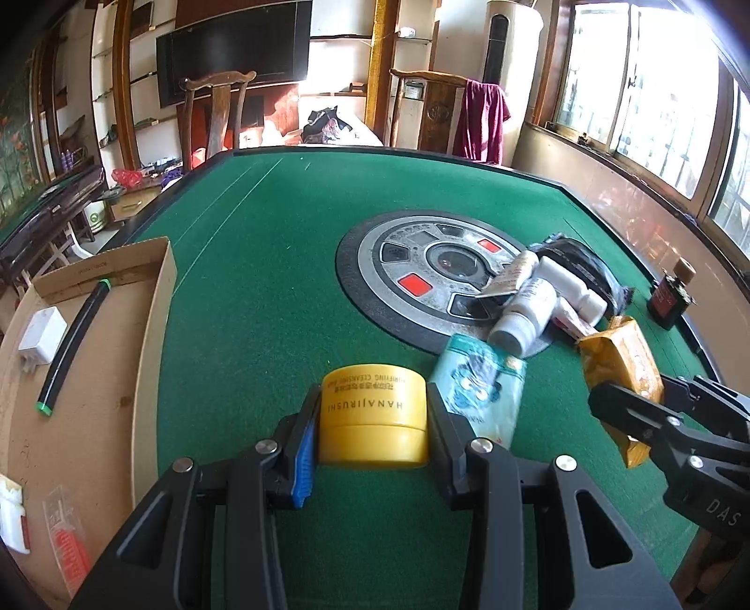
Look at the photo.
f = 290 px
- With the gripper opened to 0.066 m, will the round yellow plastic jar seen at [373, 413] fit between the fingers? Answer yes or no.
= yes
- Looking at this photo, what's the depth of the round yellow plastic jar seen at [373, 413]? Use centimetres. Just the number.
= 9
